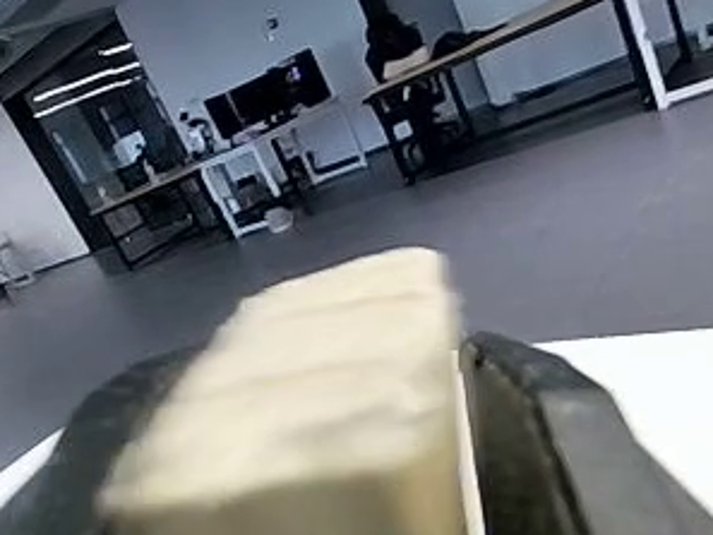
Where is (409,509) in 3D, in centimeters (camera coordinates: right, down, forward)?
(0.5, 2.1, 6.3)

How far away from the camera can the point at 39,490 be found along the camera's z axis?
0.226 feet

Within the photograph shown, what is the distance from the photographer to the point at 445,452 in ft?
0.220

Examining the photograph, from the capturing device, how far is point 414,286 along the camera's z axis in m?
0.101

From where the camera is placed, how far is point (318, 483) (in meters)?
0.062

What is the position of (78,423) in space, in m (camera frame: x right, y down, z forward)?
(-0.029, 0.016, 0.077)

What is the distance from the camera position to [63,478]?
69 mm

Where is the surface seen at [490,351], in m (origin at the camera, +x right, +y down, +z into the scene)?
(0.016, 0.010, 0.088)

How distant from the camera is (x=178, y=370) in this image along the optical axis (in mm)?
85

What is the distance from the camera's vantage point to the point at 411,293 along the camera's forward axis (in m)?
0.099

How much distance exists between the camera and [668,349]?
1.440ft

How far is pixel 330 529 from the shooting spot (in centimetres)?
6.3
